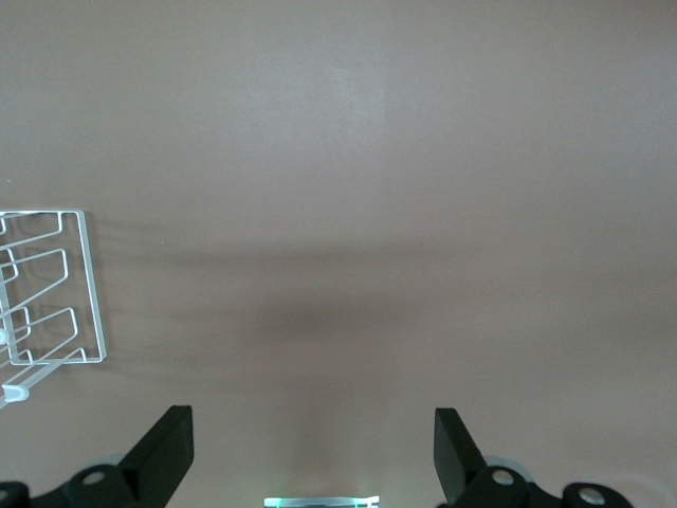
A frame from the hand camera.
Please report the distance between the lens and the rack near (53,287).
A. 59 cm
B. 14 cm
C. 7 cm
D. 29 cm
Answer: A
Is it the case that the spot at (76,61) lies farther from the camera than the spot at (276,403)?
A. No
B. Yes
Answer: A
the depth at the spot at (284,370)?
A. 35 cm
B. 19 cm
C. 64 cm
D. 10 cm
Answer: C
distance from camera to the spot at (312,406)?
A. 36 cm
B. 65 cm
Answer: B
